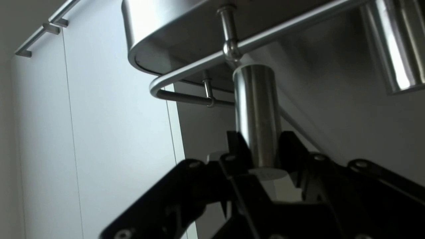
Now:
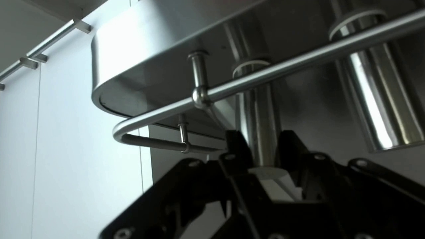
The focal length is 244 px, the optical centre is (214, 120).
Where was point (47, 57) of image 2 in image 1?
[67, 21]
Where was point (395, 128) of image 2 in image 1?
[414, 69]
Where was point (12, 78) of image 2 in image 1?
[37, 45]
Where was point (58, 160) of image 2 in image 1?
[92, 120]
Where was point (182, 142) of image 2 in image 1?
[208, 97]
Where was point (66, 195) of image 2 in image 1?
[104, 150]
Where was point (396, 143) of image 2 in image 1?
[414, 83]
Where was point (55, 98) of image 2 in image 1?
[81, 61]
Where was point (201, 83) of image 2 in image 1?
[230, 37]
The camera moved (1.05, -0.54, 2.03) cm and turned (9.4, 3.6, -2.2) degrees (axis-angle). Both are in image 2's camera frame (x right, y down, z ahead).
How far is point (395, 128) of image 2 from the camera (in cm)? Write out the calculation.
In image 1: (414, 69)
Lens distortion: small
Corrected for the turn = (414, 69) rotated by (-9.4, -3.6, 2.2) degrees = (387, 118)
Parallax in y = 118 - 128 = -10 px
Pixels from centre = 118 - 120 = -2 px
Depth = (focal length · move down - pixels from centre · move ahead) / parallax = (244 · (-0.54) - (-2) · 2.03) / (-10) = (-131.76 - (-4.06)) / (-10) = -127.7 / (-10) = 12.8 cm
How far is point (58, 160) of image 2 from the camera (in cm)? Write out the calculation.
In image 1: (92, 120)
Lens distortion: small
Corrected for the turn = (92, 120) rotated by (-9.4, -3.6, 2.2) degrees = (70, 156)
Parallax in x = 70 - 58 = 12 px
Pixels from centre = 70 - 214 = -144 px
Depth = (focal length · move right - pixels from centre · move ahead) / parallax = (244 · 1.05 - (-144) · 2.03) / 12 = (256.2 - (-292.32)) / 12 = 548.52 / 12 = 45.7 cm
